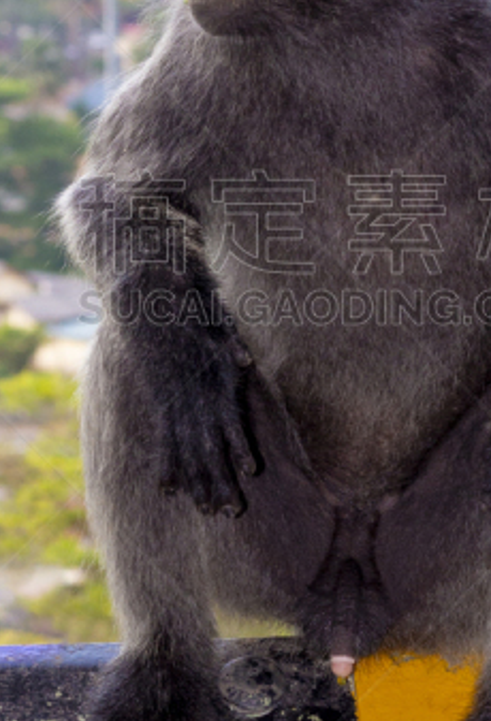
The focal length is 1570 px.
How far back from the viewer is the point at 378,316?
8.30 ft

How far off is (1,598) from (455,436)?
42.2ft

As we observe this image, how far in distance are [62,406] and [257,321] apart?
11959 millimetres

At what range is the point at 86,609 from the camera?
1345 centimetres

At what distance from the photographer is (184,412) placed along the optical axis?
2317 mm

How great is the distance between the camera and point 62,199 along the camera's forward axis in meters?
2.71

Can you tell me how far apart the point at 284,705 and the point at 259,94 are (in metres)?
1.00

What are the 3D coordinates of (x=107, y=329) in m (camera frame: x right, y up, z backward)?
(-0.22, 0.05, -2.48)

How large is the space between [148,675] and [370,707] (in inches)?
13.0

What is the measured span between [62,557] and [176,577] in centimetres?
1255

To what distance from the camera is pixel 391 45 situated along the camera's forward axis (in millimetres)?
2561

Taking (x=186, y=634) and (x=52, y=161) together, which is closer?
(x=186, y=634)

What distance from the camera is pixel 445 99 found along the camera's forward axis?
2.53 meters

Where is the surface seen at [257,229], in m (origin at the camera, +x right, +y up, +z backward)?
(0.02, 0.22, -2.61)

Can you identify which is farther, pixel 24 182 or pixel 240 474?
pixel 24 182

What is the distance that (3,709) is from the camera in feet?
7.01

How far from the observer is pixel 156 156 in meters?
2.65

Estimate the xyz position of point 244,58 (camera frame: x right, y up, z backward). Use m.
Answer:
(0.00, 0.51, -2.64)

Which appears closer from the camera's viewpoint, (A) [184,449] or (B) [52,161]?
(A) [184,449]

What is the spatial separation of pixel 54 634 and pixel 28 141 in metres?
5.52

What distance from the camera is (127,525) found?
238 cm
